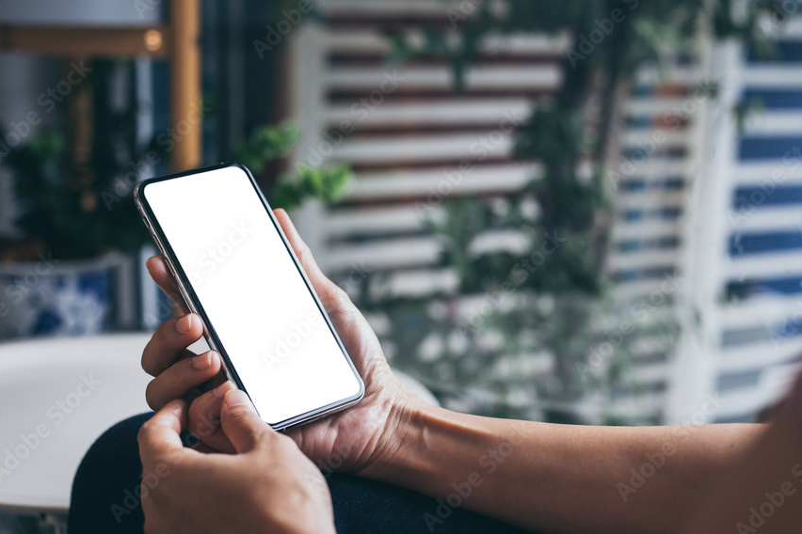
> How long is the smartphone seen at (249, 293) from one end to the other? In metres, please.
0.140
> I'd like the distance from the camera to the smartphone seen at (249, 293). In metres, please.
0.517
